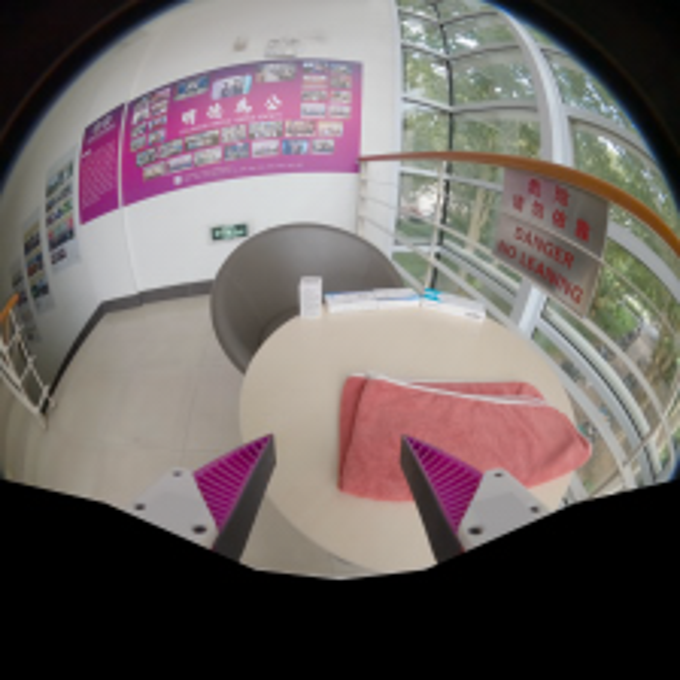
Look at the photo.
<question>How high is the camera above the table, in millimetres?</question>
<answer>283 mm.</answer>
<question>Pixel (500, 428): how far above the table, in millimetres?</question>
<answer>17 mm.</answer>
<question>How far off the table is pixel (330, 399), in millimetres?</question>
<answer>0 mm.</answer>
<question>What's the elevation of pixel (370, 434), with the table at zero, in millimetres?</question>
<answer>18 mm.</answer>
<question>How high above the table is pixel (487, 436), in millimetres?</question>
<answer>18 mm.</answer>
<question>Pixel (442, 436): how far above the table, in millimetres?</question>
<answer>18 mm.</answer>
